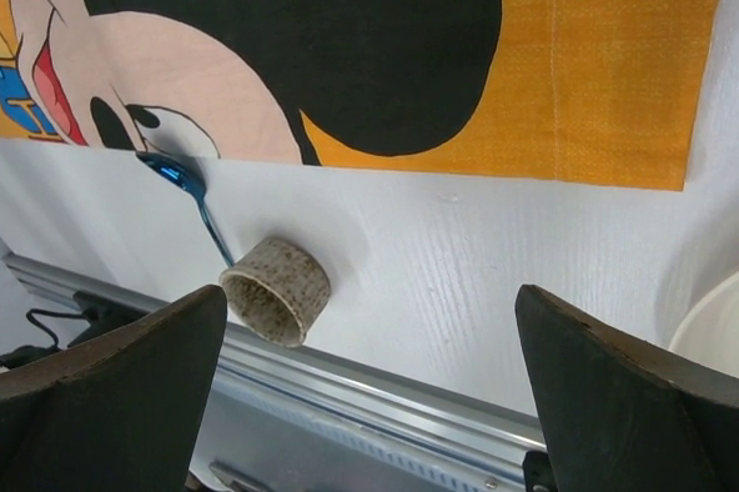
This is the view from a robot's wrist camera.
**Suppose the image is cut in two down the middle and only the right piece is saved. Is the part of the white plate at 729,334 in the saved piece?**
Yes

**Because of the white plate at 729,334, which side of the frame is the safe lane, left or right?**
Left

